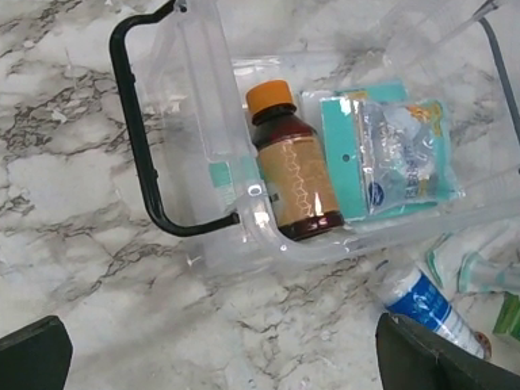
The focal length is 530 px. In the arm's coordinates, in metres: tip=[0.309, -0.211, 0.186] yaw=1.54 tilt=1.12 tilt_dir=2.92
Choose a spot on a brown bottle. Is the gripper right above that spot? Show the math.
Brown bottle: at (301, 191)
Where the gripper would land: (125, 352)
Gap right in the image ~ 0.091 m
Gap up in the image ~ 0.093 m
Image right, in the arm's axes = (cos(yaw), sin(yaw)) = (cos(1.54), sin(1.54)) = (0.031, 1.000)
Image up, in the arm's axes = (-sin(yaw), cos(yaw)) = (-1.000, 0.031)
Move = gap right * image right + gap up * image up = 0.091 * (0.031, 1.000) + 0.093 * (-1.000, 0.031) = (-0.090, 0.094) m
Goal = tip + move = (0.309, -0.211) + (-0.090, 0.094) = (0.219, -0.117) m
Distance to move = sqrt((-0.090)**2 + 0.094**2) = 0.130 m
Lined up (within 0.02 m)? 0.130 >= 0.02, so no
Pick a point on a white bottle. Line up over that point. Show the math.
White bottle: at (406, 293)
Where the gripper would land: (125, 352)
Gap right in the image ~ 0.178 m
Gap up in the image ~ 0.038 m
Image right, in the arm's axes = (cos(yaw), sin(yaw)) = (cos(1.54), sin(1.54)) = (0.031, 1.000)
Image up, in the arm's axes = (-sin(yaw), cos(yaw)) = (-1.000, 0.031)
Move = gap right * image right + gap up * image up = 0.178 * (0.031, 1.000) + 0.038 * (-1.000, 0.031) = (-0.032, 0.179) m
Goal = tip + move = (0.309, -0.211) + (-0.032, 0.179) = (0.277, -0.032) m
Distance to move = sqrt((-0.032)**2 + 0.179**2) = 0.182 m
Lined up to begin with (within 0.02 m)? 0.182 >= 0.02, so no
